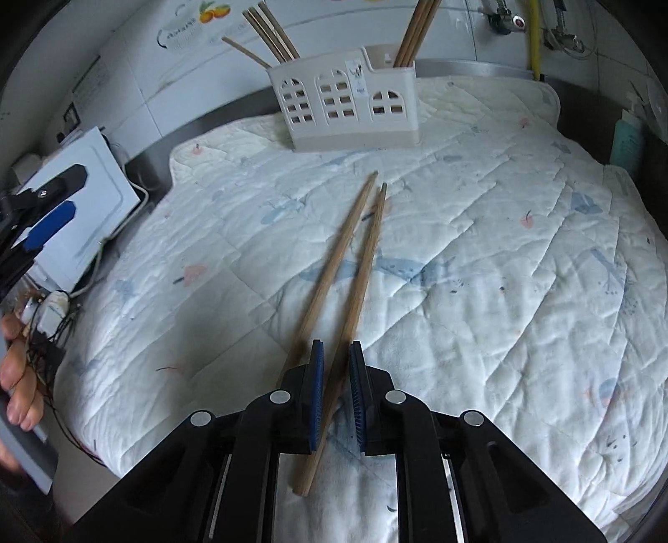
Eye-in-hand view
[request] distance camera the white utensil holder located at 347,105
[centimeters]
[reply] 26.6
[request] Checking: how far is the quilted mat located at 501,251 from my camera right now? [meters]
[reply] 0.147
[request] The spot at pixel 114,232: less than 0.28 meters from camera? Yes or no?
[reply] No.
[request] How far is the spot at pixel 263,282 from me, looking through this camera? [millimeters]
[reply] 182
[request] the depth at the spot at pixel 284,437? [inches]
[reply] 2.5
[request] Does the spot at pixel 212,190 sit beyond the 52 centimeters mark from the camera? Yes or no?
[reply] No.
